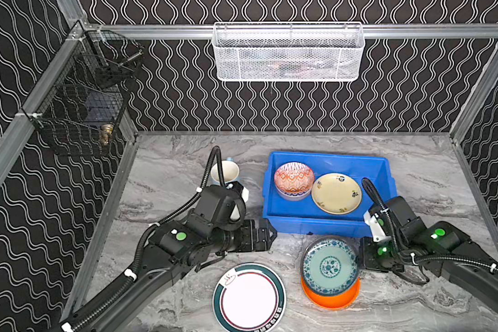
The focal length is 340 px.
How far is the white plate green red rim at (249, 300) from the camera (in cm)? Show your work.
Physical span ≈ 17.9 cm
Opposite edges: (216, 316), (282, 283)
Span in pixels = √((282 − 216)² + (316 − 283)²) = 74 px
Distance = focal length × physical span ÷ span in pixels = 340 × 17.9 ÷ 74 = 82.2 cm
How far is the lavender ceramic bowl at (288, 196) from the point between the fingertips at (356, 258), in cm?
26.4
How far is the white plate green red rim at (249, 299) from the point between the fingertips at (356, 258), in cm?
28.4
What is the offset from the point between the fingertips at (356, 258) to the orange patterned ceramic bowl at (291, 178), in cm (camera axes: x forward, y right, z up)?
23.5, -14.2, 18.3
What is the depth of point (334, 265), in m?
0.833
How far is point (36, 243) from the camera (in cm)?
77.7
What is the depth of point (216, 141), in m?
1.207
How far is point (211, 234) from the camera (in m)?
0.586
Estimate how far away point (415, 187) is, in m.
1.070
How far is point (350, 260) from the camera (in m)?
0.829
